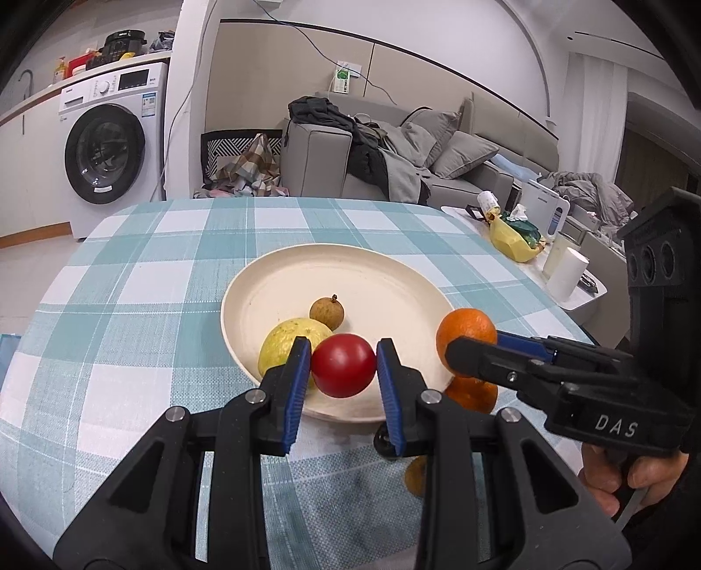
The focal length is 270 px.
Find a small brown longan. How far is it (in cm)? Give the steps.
Location: (327, 312)
Opposite edges: (315, 301), (343, 318)
Size in the image = √((343 − 315)² + (318 − 301)²) = 33 px
True size ≈ 2.6 cm
Distance = focal length × true size ÷ size in the image = 270 × 2.6 ÷ 33 = 21.3 cm
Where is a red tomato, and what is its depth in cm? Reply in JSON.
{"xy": [344, 365], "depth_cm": 11.4}
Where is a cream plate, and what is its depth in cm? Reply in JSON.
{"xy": [307, 258], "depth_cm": 28.2}
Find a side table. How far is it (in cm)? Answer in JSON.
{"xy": [570, 302], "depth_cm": 51.5}
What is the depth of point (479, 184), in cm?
152.6
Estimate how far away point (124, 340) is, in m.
0.164
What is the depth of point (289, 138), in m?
1.231
